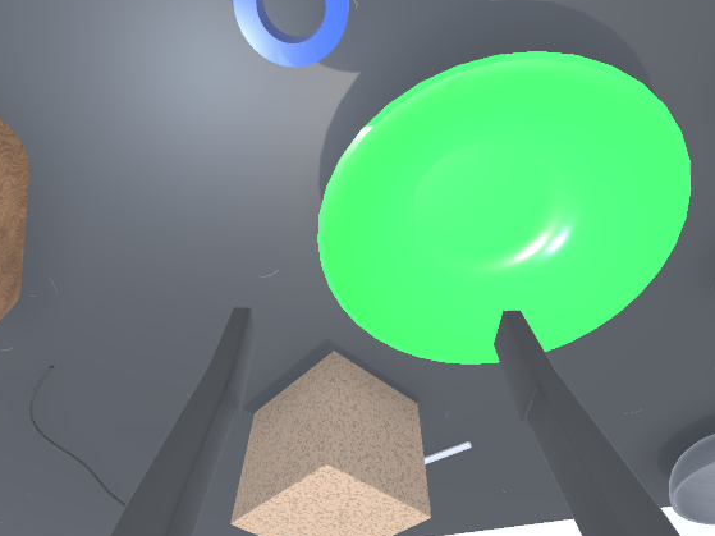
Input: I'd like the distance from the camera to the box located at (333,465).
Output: 29.2 cm
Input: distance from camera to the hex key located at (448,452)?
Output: 44.2 cm
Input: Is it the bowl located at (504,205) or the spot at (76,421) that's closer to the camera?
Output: the bowl located at (504,205)
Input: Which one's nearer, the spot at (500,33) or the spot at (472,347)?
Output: the spot at (500,33)
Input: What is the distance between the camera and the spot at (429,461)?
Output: 44.9 cm
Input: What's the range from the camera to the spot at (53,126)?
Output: 26.0 cm
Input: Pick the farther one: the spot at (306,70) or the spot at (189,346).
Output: the spot at (189,346)
